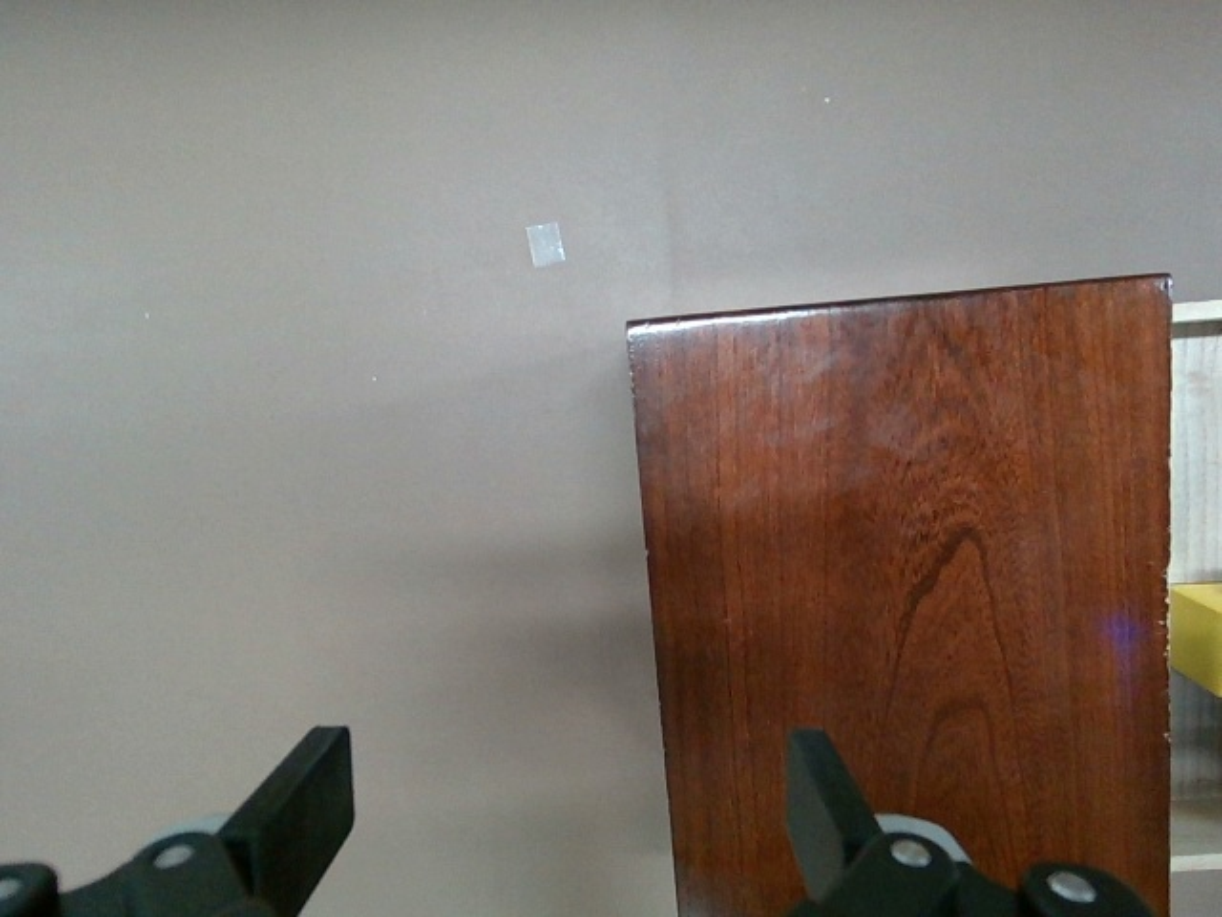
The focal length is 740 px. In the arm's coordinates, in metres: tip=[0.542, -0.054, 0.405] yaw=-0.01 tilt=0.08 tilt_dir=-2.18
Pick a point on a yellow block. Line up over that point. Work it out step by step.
Yellow block: pixel (1194, 602)
Going straight down, the gripper lands at: (627, 466)
Error right in the picture ≈ 0.328 m
Error up in the picture ≈ -0.060 m
Picture right, in the arm's axes = (cos(yaw), sin(yaw)) = (cos(-0.01), sin(-0.01)) = (1.000, -0.010)
Picture up, in the arm's axes = (-sin(yaw), cos(yaw)) = (0.010, 1.000)
Move = error right × picture right + error up × picture up = 0.328 × (1.000, -0.010) + (-0.060) × (0.010, 1.000) = (0.327, -0.063) m
Target = tip + move = (0.542, -0.054) + (0.327, -0.063) = (0.869, -0.117) m
Length of the move = √(0.327² + (-0.063)²) = 0.333 m
Lined up before the move (within 0.02 m)? 0.333 ≥ 0.02, so no
